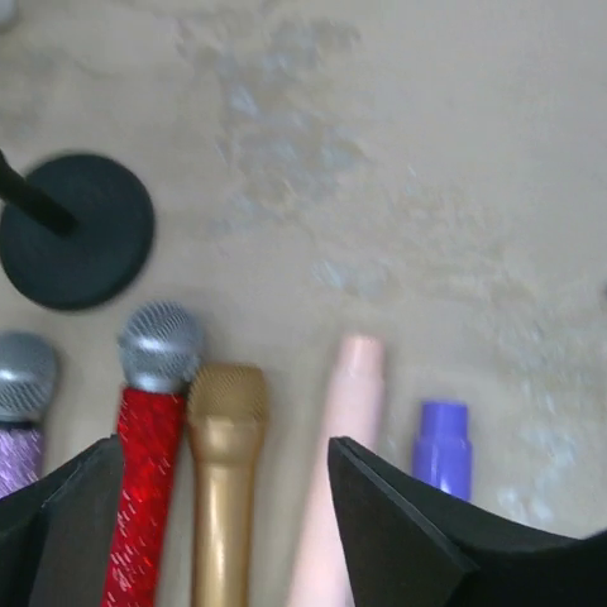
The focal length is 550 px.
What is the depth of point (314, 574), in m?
0.288
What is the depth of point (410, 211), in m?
0.340
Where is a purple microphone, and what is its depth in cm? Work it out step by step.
Pixel: (441, 445)
Opposite edges: (414, 448), (471, 451)
Size in the image = √((471 − 414)² + (451 − 448)²) = 57 px
Real size ≈ 2.9 cm
Depth = focal length × real size / size in the image = 550 × 2.9 / 57 = 28.0 cm
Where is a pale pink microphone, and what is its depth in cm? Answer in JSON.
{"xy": [319, 582], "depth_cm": 28.7}
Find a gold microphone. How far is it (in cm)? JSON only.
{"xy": [229, 391], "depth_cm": 30.1}
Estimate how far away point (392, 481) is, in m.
0.101
